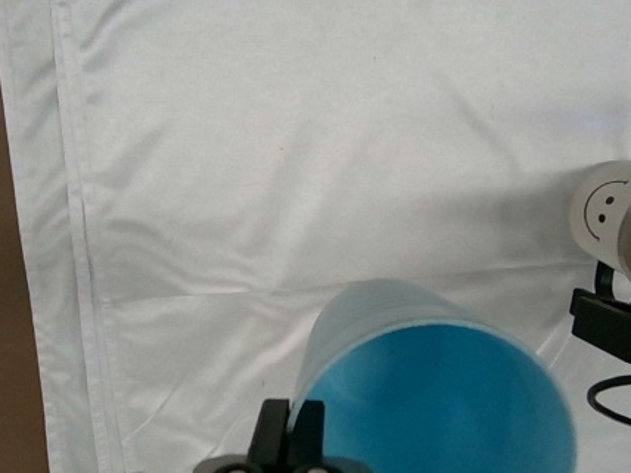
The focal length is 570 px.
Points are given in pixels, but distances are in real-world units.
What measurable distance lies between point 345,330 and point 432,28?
1.120 feet

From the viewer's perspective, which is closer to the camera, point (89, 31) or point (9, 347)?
point (89, 31)

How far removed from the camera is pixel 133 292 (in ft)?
1.596

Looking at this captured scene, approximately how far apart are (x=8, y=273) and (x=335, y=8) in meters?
0.343

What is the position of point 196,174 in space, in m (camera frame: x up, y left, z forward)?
(0.050, 0.096, 0.463)

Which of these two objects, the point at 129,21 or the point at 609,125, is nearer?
the point at 129,21

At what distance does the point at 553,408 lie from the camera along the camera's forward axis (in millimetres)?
163

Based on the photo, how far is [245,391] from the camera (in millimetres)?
518

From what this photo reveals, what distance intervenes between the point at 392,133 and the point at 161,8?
0.202 metres

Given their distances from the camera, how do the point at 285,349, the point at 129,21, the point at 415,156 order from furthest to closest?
the point at 285,349
the point at 415,156
the point at 129,21

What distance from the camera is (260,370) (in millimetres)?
513

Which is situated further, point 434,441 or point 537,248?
point 537,248

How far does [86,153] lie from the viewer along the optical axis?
17.85 inches

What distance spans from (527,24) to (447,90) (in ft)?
0.264

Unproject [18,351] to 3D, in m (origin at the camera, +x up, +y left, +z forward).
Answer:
(-0.099, 0.257, 0.497)

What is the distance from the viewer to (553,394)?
15.9 centimetres

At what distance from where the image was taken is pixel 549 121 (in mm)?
468

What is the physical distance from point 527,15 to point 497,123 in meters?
0.086

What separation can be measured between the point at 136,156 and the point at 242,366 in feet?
0.664

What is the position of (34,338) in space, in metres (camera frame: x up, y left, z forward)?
(-0.087, 0.241, 0.494)

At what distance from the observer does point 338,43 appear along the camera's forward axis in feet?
1.451

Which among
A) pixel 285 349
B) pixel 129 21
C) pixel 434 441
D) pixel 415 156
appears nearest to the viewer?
pixel 434 441

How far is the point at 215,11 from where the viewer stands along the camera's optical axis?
430mm
